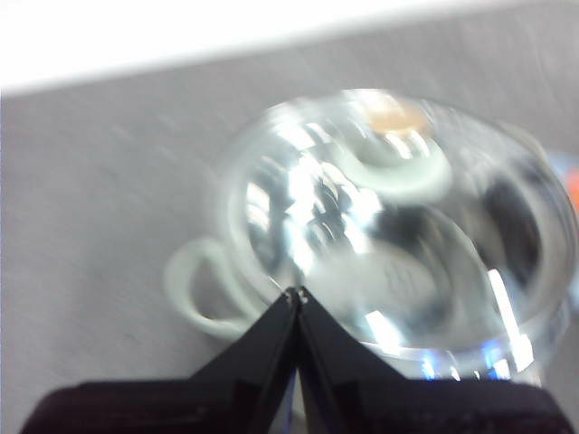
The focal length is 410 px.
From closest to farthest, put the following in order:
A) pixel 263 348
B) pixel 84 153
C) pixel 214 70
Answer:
pixel 263 348
pixel 84 153
pixel 214 70

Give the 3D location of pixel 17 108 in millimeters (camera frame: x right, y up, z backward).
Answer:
(-436, 171, -645)

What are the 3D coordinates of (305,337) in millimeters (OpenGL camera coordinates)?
(2, -29, -99)

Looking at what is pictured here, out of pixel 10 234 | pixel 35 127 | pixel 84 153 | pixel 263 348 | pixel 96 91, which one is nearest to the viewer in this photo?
pixel 263 348

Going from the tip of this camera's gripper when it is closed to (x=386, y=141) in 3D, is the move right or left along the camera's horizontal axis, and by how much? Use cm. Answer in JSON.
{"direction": "right", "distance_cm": 5.2}

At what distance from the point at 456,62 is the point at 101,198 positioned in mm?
630

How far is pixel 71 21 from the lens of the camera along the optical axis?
64.2cm

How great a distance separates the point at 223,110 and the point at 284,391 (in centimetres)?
58.3

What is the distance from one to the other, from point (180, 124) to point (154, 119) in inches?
1.70

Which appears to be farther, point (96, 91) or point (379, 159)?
point (96, 91)

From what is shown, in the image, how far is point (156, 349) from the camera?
0.357 m

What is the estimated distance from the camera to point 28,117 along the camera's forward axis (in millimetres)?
628

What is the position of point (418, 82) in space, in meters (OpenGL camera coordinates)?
(0.204, 0.226, -0.690)

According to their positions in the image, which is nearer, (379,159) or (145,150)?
(379,159)

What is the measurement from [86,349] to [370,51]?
0.679 m

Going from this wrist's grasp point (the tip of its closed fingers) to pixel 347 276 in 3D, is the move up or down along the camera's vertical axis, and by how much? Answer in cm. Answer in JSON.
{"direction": "down", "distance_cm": 2.8}

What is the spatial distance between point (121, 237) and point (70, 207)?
89 mm

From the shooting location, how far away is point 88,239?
44.7cm

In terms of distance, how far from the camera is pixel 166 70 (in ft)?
2.380

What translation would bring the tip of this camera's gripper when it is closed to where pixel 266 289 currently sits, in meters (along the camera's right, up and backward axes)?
(-0.018, -0.016, -0.109)

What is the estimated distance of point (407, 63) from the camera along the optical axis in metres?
0.739

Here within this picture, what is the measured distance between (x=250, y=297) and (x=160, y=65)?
632 millimetres

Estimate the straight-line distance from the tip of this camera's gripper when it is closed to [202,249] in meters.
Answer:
0.158

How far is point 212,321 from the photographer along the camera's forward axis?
0.776 feet

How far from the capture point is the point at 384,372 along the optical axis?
0.259ft

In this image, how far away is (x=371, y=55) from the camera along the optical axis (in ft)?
2.503

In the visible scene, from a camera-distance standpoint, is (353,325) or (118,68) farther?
(118,68)
